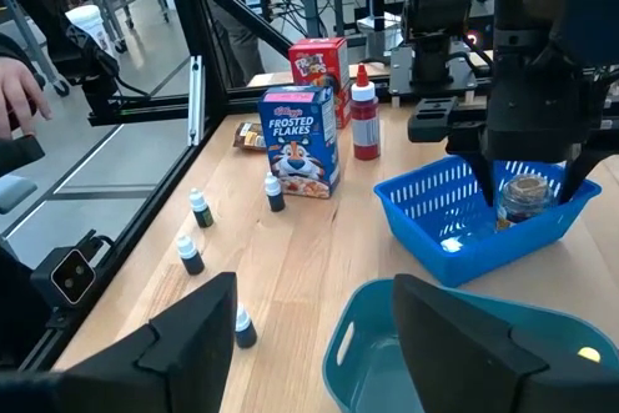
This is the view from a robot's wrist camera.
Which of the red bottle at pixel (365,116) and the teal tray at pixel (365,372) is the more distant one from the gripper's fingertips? red bottle
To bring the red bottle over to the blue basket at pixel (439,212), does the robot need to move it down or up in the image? down
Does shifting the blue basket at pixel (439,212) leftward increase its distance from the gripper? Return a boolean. False
